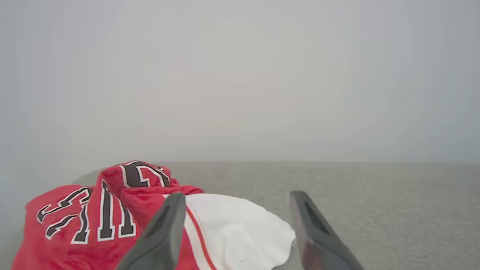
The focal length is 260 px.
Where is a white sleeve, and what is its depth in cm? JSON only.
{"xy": [249, 237], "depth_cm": 25.0}
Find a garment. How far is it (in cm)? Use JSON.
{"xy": [87, 220], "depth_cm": 22.3}
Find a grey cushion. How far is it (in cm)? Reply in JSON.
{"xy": [463, 234], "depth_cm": 26.6}
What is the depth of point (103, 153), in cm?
66.1
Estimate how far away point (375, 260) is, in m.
0.244
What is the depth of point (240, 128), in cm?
60.1
